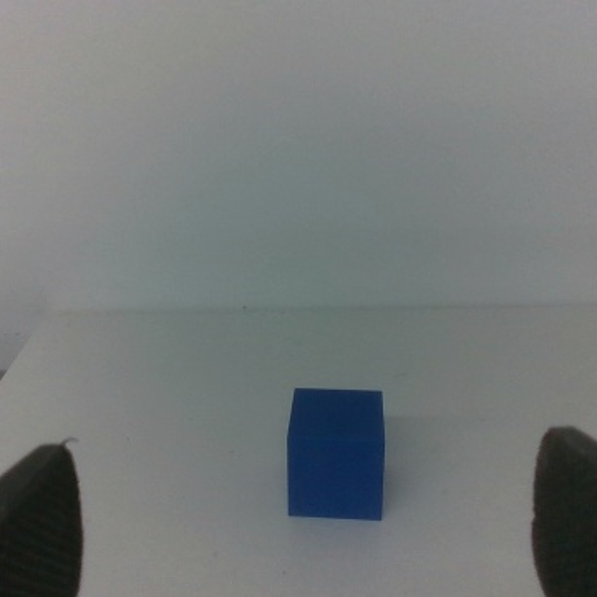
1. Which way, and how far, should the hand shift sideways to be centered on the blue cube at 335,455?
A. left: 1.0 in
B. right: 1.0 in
B
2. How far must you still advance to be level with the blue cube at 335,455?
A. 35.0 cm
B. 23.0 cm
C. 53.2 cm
B
